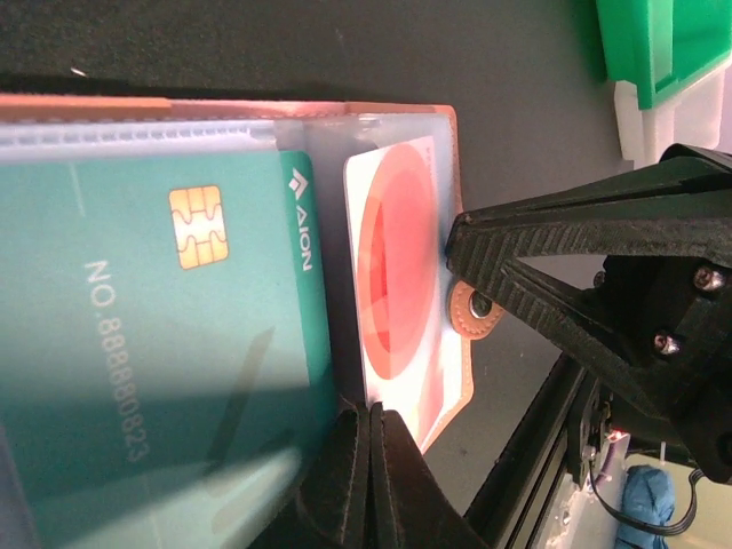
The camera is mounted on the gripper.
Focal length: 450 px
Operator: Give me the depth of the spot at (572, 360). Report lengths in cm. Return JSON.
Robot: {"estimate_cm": 33.8}
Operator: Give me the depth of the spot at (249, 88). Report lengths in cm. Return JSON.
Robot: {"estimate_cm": 8.2}
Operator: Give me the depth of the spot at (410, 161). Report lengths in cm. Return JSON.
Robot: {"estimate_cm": 10.4}
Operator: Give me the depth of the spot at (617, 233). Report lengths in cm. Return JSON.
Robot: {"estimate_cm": 11.2}
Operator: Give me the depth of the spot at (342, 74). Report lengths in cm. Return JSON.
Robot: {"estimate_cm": 10.3}
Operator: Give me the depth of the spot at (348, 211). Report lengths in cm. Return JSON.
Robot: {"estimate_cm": 8.3}
